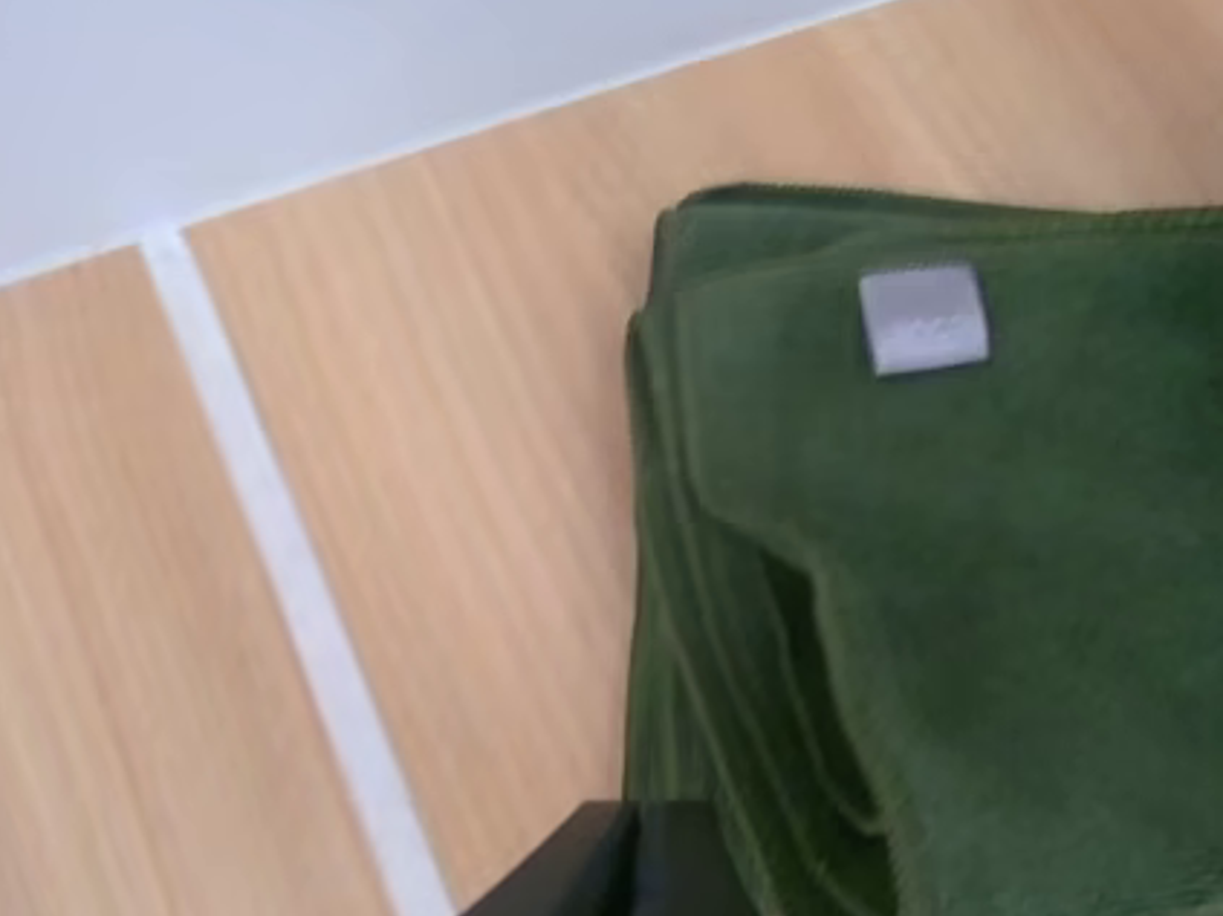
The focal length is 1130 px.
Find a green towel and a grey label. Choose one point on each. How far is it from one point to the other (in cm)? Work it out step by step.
Green towel: pixel (1013, 663), depth ~ 26.8 cm
Grey label: pixel (923, 310), depth ~ 28.9 cm
Difference across the image ~ 9.1 cm
Depth difference = 28.9 - 26.8 = 2.1 cm
Distance = sqrt(difference across the image**2 + depth difference**2) = sqrt(9.1**2 + 2.1**2) = 9.3 cm
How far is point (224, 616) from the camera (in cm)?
27.6
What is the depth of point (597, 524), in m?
0.292
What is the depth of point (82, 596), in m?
0.274
